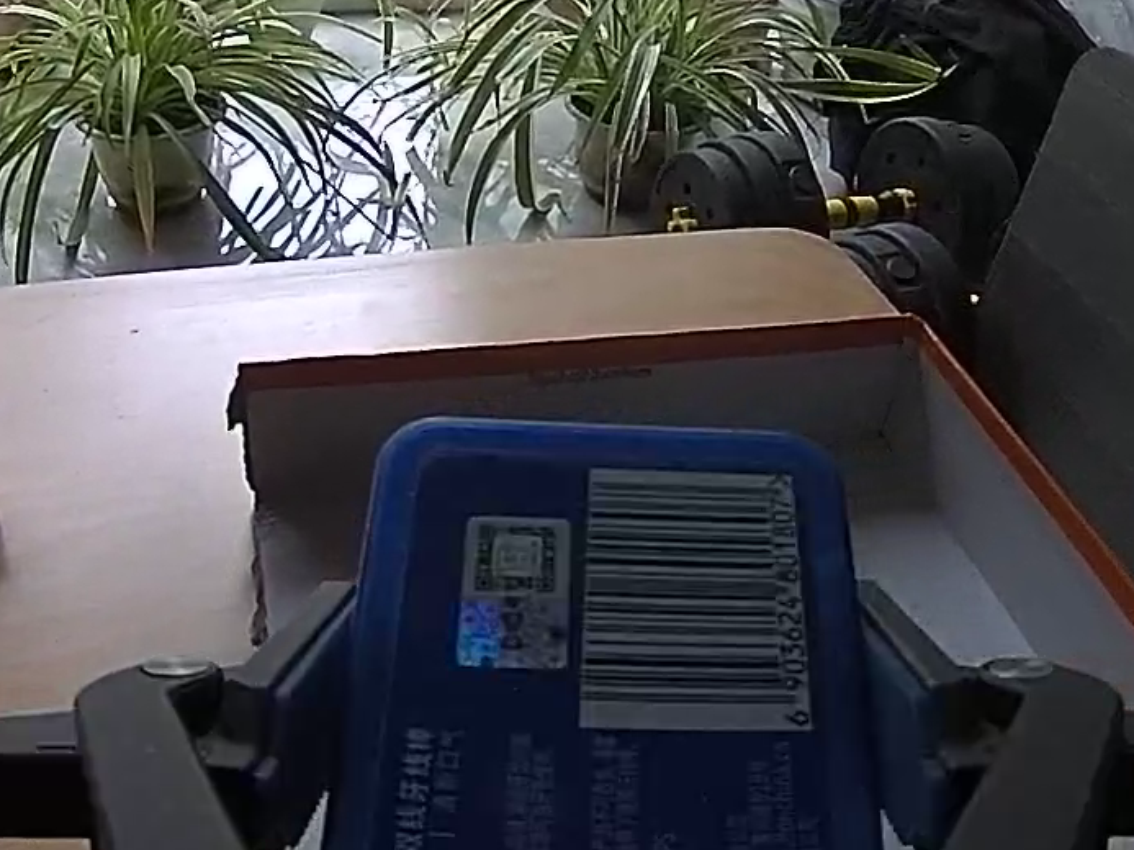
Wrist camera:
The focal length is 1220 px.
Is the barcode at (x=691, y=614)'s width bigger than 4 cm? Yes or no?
No
